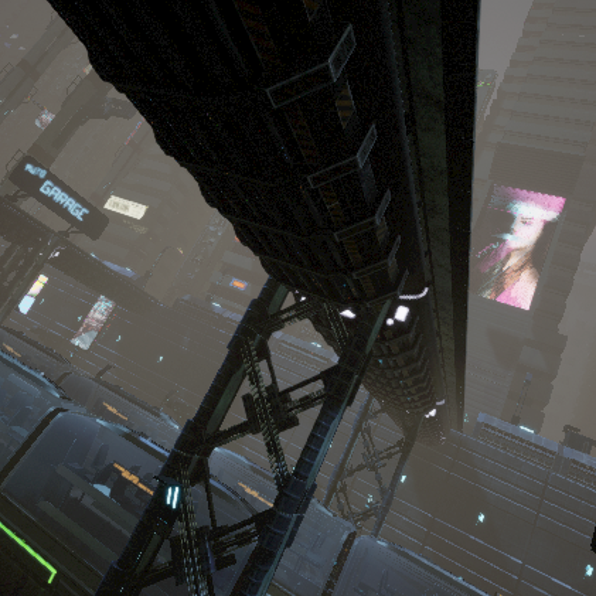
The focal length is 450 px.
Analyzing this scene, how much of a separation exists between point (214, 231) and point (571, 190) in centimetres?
4400

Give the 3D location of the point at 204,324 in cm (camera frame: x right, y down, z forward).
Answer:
(-876, 245, 4363)

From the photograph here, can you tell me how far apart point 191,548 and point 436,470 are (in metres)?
27.4

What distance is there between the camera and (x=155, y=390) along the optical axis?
140 feet

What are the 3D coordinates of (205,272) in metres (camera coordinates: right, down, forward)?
(-12.23, -3.56, 61.49)

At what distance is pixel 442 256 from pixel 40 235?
3289 cm

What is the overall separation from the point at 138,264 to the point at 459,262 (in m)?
65.5

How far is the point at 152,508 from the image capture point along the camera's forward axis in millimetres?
9636

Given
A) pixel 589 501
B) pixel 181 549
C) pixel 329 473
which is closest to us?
pixel 181 549

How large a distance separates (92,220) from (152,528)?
30.0 metres

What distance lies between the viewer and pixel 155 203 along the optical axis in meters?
69.1

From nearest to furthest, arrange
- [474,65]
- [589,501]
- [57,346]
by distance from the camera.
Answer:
1. [474,65]
2. [589,501]
3. [57,346]

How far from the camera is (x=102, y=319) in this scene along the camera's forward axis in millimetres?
48103

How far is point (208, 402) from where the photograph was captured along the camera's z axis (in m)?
10.2

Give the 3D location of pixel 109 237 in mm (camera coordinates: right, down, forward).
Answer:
(-28762, -9519, 71081)

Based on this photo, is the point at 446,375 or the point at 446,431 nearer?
the point at 446,375

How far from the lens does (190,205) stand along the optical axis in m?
74.3

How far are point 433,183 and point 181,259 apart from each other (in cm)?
7281

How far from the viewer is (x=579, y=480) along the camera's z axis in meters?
29.9

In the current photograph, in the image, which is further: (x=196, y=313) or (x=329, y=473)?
(x=196, y=313)

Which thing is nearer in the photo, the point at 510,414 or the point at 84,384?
the point at 84,384

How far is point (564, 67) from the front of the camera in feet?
171

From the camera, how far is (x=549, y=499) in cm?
2963
